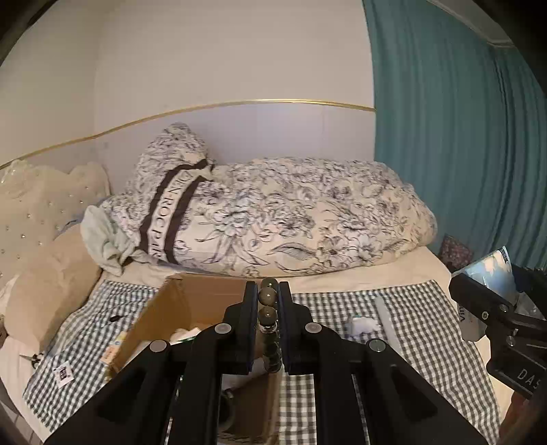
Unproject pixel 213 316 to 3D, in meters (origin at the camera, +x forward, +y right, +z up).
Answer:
(0.437, -0.115, -0.180)

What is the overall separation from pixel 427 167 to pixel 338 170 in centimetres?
95.0

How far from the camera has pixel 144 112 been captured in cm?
111.0

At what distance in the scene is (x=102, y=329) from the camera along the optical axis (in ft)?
1.26

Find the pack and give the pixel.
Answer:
(492,274)

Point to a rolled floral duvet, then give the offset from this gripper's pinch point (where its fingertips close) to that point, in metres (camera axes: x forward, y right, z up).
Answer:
(290, 219), offset (0.475, 0.074, 0.080)

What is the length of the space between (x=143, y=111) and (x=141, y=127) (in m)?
0.12

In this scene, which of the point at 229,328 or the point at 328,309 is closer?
the point at 229,328

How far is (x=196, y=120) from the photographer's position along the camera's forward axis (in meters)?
1.13

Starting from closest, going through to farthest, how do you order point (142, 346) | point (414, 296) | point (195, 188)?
1. point (142, 346)
2. point (414, 296)
3. point (195, 188)

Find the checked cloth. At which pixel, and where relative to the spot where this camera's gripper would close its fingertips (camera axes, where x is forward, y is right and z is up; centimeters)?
(427, 329), offset (23.4, 40.0, -19.5)

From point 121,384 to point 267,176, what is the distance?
28.66 inches

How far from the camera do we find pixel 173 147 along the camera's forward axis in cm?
81.3

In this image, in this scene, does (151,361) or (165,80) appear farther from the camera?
(165,80)

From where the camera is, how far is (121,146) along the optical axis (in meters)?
1.22

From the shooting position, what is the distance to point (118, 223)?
1.921ft

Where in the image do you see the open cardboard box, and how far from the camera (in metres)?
(191, 304), 0.431 metres

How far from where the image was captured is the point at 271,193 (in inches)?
26.45

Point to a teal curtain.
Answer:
(462, 136)

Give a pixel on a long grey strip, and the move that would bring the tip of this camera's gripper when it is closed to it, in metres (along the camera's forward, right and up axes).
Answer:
(386, 318), offset (0.289, 0.293, -0.167)

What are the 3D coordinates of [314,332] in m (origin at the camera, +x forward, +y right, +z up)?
(0.076, 0.020, -0.039)

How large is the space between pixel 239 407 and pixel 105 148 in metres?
1.86

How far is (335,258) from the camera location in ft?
1.91
